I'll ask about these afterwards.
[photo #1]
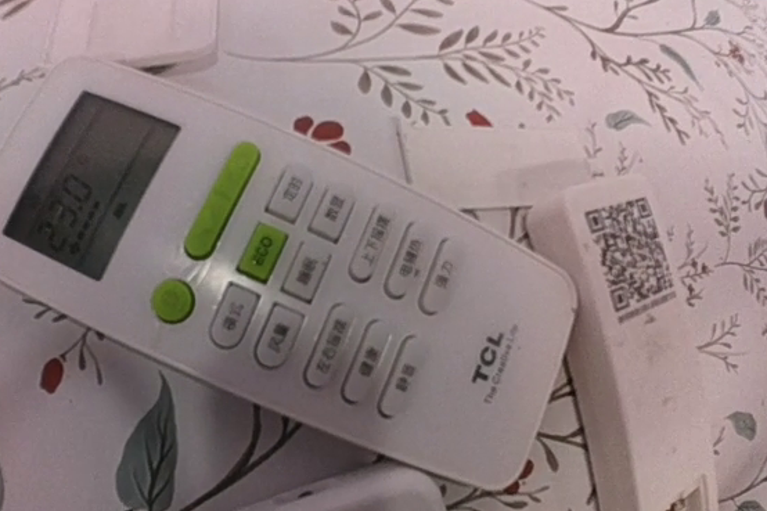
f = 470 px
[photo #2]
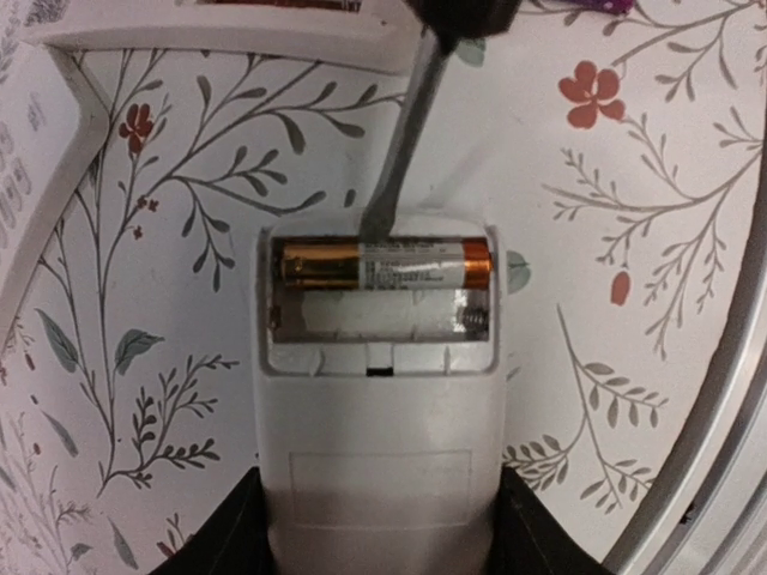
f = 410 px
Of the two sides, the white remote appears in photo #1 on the left.
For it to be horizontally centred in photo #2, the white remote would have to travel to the right.
